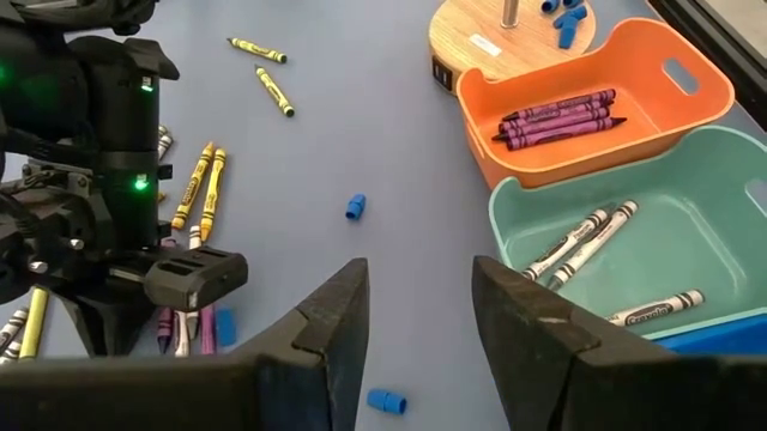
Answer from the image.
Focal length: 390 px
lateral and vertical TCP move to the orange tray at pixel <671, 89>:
Right: 0.194 metres, then up: 0.042 metres
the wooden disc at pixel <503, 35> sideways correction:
Right: 0.093 metres
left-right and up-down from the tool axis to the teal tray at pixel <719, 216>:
Right: 0.200 metres, then down: 0.031 metres
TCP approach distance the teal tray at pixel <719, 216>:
0.130 metres
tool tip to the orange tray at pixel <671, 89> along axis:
0.191 metres
